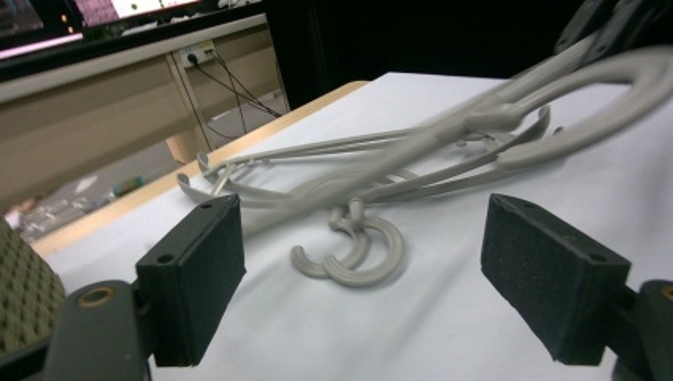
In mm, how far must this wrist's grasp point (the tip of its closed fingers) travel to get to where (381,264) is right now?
156

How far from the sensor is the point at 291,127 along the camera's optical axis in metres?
0.528

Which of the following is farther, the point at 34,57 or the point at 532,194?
the point at 34,57

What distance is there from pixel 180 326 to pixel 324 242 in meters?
0.231

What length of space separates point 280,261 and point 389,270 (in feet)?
0.306

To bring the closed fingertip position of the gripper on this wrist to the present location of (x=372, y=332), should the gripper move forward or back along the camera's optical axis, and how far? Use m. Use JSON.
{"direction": "forward", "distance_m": 0.106}

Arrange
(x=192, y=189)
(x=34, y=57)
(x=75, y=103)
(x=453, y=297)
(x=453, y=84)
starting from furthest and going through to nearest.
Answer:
(x=75, y=103), (x=34, y=57), (x=453, y=84), (x=192, y=189), (x=453, y=297)

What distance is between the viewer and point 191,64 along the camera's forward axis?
1.520 m

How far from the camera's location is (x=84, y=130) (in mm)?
1367

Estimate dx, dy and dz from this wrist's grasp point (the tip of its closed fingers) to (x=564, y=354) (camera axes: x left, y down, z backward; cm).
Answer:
(-3.7, 2.8, 4.1)

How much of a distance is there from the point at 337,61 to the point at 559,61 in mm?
1263

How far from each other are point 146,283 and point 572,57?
236 millimetres

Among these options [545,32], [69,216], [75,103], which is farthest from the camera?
[69,216]

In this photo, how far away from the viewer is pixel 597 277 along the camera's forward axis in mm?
64

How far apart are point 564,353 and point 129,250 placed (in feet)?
1.208

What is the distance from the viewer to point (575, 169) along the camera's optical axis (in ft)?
1.052

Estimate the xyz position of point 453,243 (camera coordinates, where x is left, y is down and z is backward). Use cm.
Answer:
(-9.3, 4.3, -27.1)

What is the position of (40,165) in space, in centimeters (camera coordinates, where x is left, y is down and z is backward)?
(113.2, -9.2, -130.9)

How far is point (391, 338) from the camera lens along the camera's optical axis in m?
0.213

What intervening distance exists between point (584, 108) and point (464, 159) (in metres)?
0.171

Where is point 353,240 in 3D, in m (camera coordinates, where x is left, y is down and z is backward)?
(-0.015, 0.043, -0.295)

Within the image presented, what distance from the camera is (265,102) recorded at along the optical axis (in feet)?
6.008

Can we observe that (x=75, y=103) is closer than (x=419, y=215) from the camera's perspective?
No

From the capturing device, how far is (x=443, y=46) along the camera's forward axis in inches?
39.66

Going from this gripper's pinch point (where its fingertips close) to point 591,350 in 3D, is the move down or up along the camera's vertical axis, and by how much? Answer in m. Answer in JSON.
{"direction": "down", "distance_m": 0.026}

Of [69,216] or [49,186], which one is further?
[69,216]

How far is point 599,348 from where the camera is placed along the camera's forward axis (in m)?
0.070
